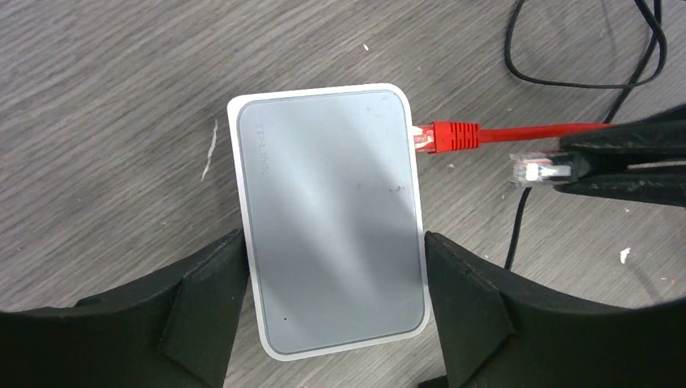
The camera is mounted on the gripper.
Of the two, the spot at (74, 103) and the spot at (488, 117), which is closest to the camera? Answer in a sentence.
It looks like the spot at (74, 103) is nearer.
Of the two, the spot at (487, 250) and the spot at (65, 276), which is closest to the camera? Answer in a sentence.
It looks like the spot at (65, 276) is nearer.
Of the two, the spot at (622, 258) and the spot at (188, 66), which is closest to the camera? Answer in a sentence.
It looks like the spot at (188, 66) is nearer.
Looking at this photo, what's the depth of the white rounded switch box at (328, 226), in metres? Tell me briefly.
About 0.135 m from the camera.
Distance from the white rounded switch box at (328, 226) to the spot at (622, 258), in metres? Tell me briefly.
Around 0.192 m, point to point.
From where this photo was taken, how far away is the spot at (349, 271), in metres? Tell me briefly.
Approximately 0.137 m.
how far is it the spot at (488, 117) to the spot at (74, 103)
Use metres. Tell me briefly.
approx 0.183 m
